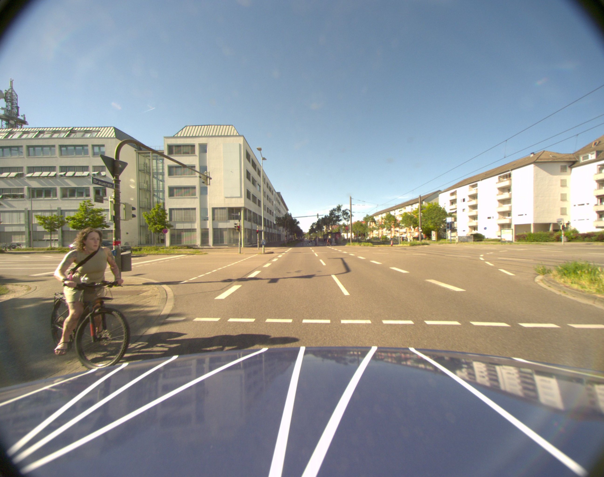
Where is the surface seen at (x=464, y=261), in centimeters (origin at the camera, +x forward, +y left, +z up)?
(1245, -944, -121)

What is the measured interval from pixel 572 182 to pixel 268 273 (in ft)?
200

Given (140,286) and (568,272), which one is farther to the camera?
(140,286)

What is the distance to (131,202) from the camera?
38359mm

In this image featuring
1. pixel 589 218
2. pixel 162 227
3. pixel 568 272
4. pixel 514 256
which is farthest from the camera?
pixel 589 218

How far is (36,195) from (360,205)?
5526cm

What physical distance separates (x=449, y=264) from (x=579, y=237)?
4377cm

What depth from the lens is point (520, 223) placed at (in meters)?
42.2

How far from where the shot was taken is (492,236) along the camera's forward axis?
48514 millimetres

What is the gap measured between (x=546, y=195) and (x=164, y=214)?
67.2m

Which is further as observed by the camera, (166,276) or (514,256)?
(514,256)

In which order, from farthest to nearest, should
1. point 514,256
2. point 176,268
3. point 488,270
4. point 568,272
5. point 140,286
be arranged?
point 514,256
point 176,268
point 488,270
point 140,286
point 568,272

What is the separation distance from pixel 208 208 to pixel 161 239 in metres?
13.0

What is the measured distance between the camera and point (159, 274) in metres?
10.7

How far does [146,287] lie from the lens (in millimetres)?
7750

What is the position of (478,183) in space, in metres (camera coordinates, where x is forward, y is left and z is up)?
(53.64, -44.40, 14.40)

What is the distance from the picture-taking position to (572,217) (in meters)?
39.6

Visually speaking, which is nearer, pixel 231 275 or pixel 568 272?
pixel 568 272

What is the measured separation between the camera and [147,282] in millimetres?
8683

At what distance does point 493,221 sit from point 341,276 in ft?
190

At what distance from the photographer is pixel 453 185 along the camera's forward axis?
65.1 metres

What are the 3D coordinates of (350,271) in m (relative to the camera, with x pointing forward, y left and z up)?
(9.82, -2.20, -1.43)

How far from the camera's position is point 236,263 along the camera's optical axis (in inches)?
559
